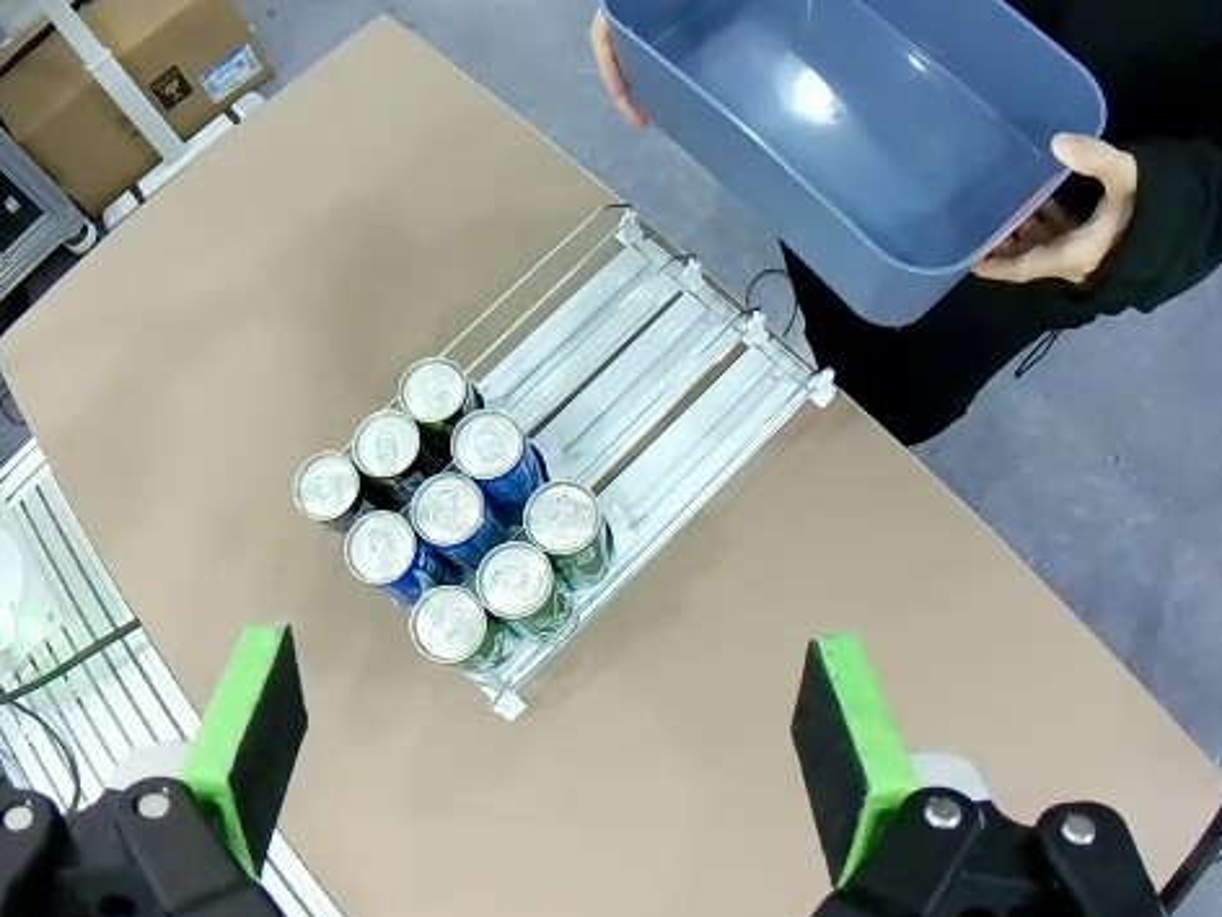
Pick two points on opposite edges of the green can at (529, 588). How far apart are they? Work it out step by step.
True size ≈ 4.6 cm
Edge pixels: (500, 618), (549, 569)
Size in the image = sqrt((549 - 500)^2 + (618 - 569)^2) = 69 px
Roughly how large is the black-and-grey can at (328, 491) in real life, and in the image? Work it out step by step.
True size ≈ 5.0 cm
Edge pixels: (305, 515), (353, 467)
Size in the image = sqrt((353 - 305)^2 + (515 - 467)^2) = 68 px
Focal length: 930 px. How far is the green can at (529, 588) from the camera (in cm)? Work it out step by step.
Distance from the camera = focal length * true size / size in the image = 930 * 4.6 / 69 = 62.0 cm
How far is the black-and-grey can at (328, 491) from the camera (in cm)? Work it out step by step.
Distance from the camera = focal length * true size / size in the image = 930 * 5.0 / 68 = 68.4 cm
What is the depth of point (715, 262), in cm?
182.7
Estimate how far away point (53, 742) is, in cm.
89.1
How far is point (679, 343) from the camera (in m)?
0.80
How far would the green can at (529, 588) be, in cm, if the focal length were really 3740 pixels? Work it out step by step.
Distance from the camera = focal length * true size / size in the image = 3740 * 4.6 / 69 = 249.3 cm
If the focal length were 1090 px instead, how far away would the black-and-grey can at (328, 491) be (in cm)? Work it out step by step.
Distance from the camera = focal length * true size / size in the image = 1090 * 5.0 / 68 = 80.1 cm
